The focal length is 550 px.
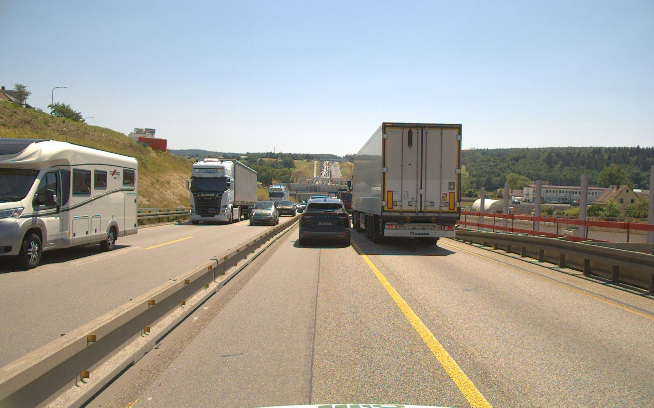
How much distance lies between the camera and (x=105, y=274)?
10938mm

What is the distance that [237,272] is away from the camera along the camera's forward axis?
11324mm

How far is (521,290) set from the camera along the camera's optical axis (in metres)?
9.77

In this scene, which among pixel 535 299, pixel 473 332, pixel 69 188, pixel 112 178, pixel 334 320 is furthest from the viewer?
pixel 112 178

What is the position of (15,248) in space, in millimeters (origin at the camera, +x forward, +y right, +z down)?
(11484, -6612, 954)

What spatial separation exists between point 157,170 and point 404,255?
55836mm

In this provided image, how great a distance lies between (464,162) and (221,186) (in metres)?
21.2

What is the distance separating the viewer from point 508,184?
33469 millimetres

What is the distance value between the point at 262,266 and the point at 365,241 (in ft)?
28.4

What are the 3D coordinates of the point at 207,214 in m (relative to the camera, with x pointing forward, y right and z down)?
(34.58, -7.82, 0.81)

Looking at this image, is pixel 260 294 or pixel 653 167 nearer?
pixel 260 294

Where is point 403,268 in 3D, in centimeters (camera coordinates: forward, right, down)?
(1282, 166, 150)

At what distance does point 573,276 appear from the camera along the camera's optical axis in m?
11.8

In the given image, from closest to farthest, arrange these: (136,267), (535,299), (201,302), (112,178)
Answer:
(201,302) → (535,299) → (136,267) → (112,178)

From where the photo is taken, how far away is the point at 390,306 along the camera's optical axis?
805 centimetres

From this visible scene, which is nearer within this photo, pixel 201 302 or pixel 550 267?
pixel 201 302

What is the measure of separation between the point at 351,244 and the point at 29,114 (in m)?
59.7

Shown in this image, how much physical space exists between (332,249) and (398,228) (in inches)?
87.5

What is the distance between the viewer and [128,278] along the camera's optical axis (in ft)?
33.9

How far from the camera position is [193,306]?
23.7 feet

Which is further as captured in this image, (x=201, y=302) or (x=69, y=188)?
(x=69, y=188)

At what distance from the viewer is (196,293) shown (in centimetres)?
789

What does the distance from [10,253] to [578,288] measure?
1140cm
